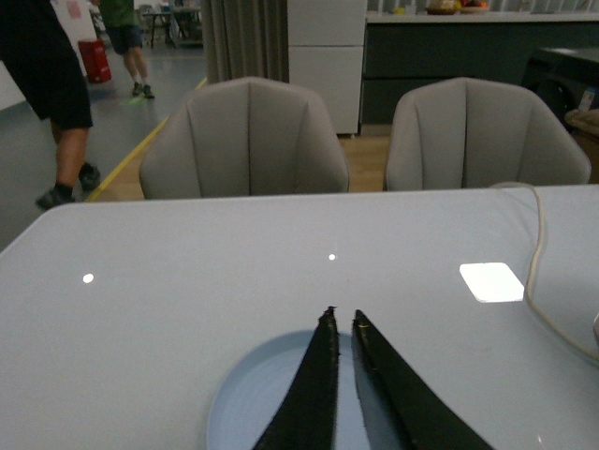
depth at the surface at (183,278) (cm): 53.4
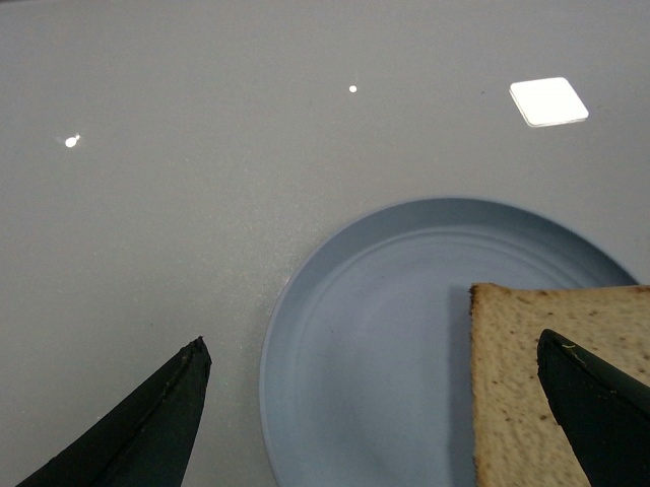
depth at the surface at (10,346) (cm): 23.0
